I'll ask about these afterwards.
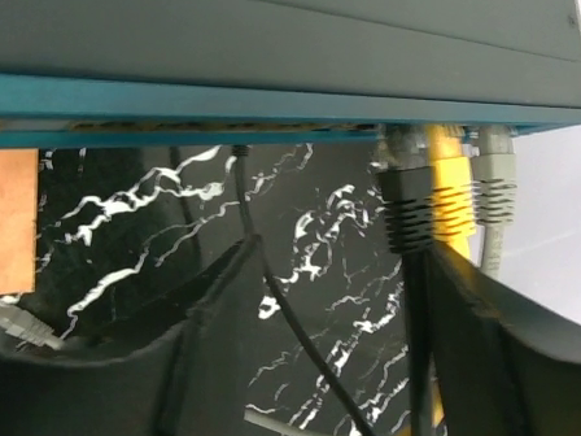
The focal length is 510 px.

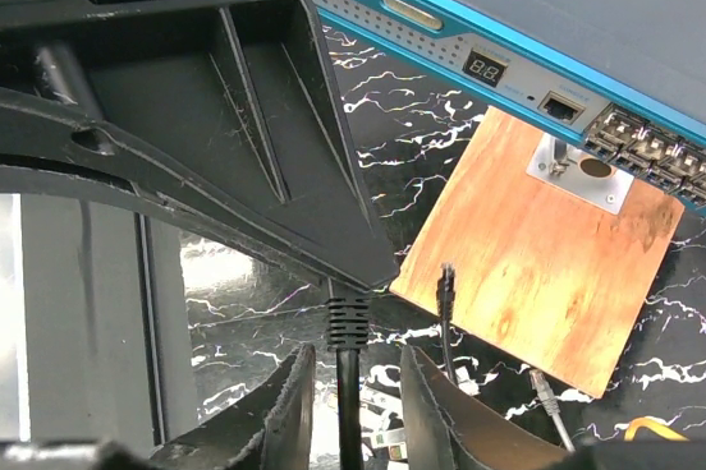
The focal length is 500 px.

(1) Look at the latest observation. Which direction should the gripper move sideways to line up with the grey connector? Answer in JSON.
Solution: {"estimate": "right"}
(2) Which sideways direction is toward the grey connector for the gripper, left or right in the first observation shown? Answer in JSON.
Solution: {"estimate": "left"}
